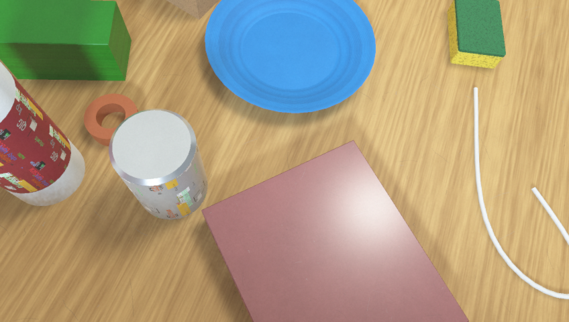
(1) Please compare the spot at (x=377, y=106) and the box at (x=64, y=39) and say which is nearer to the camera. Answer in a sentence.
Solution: Comparing how far the spot at (x=377, y=106) and the box at (x=64, y=39) are from the camera, the nearer is the box at (x=64, y=39).
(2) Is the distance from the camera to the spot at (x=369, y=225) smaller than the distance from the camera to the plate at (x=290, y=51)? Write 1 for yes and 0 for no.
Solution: 1
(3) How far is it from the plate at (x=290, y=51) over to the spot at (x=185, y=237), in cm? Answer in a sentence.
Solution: A string stretched from the plate at (x=290, y=51) to the spot at (x=185, y=237) would measure 26.4 cm.
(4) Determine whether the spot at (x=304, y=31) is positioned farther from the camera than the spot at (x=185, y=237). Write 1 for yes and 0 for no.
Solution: 1
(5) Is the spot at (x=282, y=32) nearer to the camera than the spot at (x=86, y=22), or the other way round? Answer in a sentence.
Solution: Of the spot at (x=86, y=22) and the spot at (x=282, y=32), the camera is closer to the spot at (x=86, y=22).
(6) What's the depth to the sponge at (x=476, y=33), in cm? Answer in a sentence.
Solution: Looking through the camera, the sponge at (x=476, y=33) is about 54.5 cm away.
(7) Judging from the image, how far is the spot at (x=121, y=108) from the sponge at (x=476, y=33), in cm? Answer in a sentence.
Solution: Taking depth into account, the spot at (x=121, y=108) and the sponge at (x=476, y=33) are 44.3 cm apart.
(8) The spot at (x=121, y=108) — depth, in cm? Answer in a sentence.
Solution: The depth of the spot at (x=121, y=108) is 49.1 cm.
